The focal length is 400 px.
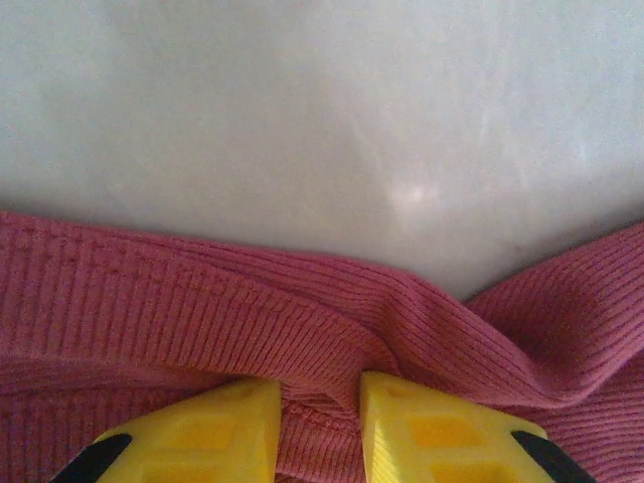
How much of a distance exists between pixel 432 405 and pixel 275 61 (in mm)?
64

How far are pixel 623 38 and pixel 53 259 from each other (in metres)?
0.092

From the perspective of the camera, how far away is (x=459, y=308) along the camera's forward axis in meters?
0.077

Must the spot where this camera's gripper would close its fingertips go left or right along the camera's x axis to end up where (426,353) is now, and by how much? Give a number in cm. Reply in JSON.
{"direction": "right", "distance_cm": 2.1}

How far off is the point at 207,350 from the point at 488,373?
0.054m

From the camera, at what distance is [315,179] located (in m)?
0.064

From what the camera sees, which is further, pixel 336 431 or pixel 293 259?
pixel 336 431

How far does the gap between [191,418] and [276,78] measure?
5.8cm

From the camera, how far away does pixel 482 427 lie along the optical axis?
65 millimetres

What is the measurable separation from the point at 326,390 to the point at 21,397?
0.184 ft

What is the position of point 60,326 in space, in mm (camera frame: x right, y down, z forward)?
(-39, 13, 60)

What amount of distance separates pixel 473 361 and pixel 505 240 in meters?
0.026

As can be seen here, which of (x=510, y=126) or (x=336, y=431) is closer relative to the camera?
(x=510, y=126)

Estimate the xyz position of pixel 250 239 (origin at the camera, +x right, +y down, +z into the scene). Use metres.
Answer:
(-0.011, 0.000, 0.067)

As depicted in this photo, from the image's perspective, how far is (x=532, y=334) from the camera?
0.085m

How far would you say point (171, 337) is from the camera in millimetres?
67

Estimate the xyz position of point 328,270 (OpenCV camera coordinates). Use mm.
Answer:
(2, 5, 72)

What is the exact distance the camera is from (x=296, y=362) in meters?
0.077

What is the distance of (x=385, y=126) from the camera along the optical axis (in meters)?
0.061

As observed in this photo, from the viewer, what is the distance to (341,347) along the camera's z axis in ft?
0.259

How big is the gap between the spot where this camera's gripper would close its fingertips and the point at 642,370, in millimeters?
80

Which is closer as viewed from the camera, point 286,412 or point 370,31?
point 370,31

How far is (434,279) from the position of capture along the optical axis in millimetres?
84

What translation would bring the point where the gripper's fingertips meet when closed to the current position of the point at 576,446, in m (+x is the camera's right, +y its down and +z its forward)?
(0.063, 0.015, 0.003)
